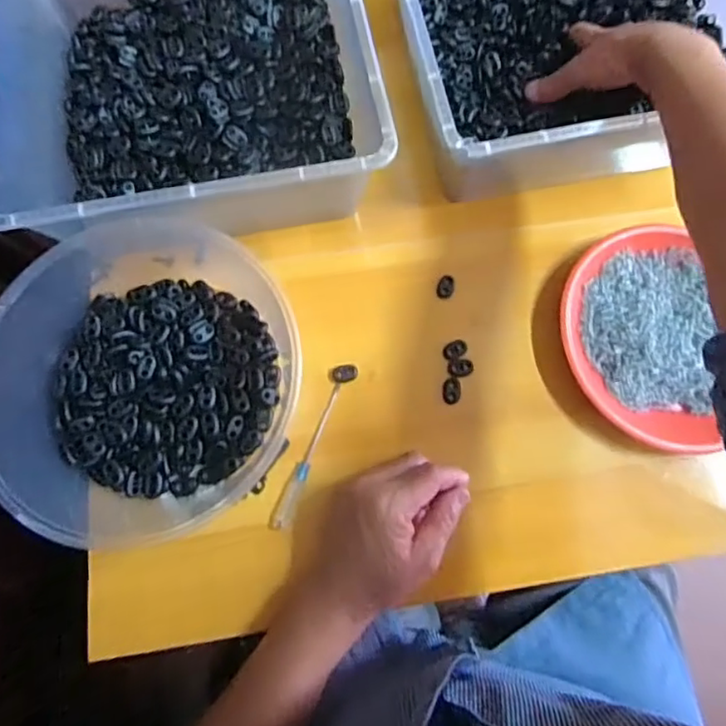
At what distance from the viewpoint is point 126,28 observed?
0.518 metres

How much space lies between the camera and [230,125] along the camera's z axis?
1.609ft

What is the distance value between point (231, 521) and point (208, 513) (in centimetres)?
2.0

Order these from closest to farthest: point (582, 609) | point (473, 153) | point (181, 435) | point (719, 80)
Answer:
point (719, 80) → point (473, 153) → point (181, 435) → point (582, 609)

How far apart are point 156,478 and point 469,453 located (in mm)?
258

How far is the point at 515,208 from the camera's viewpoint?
535 millimetres

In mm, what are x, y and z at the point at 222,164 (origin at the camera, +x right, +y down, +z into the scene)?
(-123, -177, 488)

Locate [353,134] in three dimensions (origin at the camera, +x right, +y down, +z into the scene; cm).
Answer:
(-0.9, -21.3, 50.9)

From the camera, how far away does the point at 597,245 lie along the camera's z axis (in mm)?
507

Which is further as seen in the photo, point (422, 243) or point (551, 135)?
point (422, 243)

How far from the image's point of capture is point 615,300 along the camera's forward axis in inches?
20.31

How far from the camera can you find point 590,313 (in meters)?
0.516

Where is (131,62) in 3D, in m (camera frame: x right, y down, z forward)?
(-0.217, -0.283, 0.507)

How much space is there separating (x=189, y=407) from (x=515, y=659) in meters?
0.359

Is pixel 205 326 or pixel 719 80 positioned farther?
pixel 205 326

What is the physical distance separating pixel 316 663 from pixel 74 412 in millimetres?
265

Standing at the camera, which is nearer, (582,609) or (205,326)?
(205,326)

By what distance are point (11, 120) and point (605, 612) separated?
26.04 inches

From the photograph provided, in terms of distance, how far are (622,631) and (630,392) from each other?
0.221 meters

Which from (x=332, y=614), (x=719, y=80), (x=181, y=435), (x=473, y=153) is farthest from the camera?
(x=181, y=435)

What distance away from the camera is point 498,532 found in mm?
511

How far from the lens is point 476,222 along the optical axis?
0.540 m

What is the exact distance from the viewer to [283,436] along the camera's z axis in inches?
20.06
